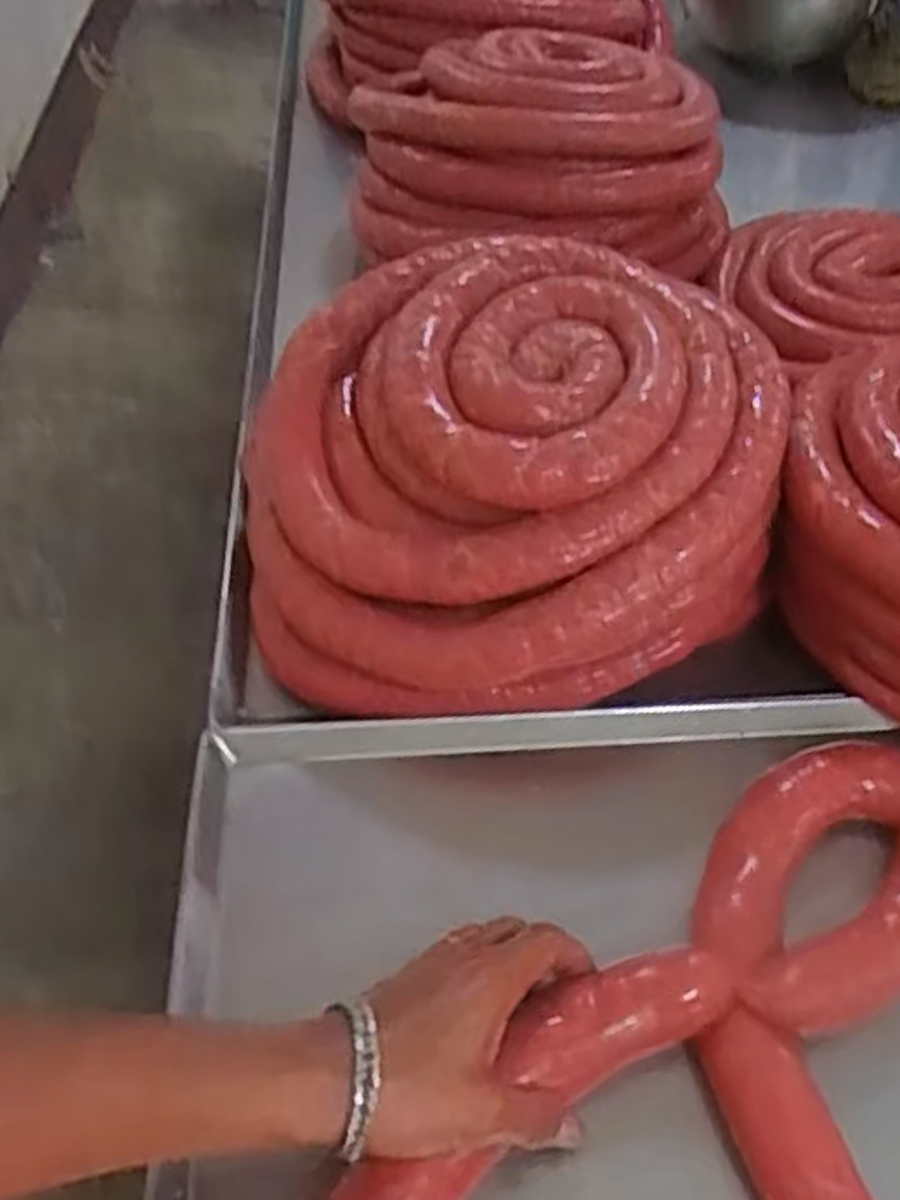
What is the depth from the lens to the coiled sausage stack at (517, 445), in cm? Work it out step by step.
Edges: (243, 475), (780, 475)
Real size parallel to the image plane ≈ 33.2 cm
Apparent size = 780 − 243 = 537 px
Focal length ≈ 1060 px
Depth = focal length × real size ÷ apparent size = 1060 × 33.2 ÷ 537 = 65.5 cm
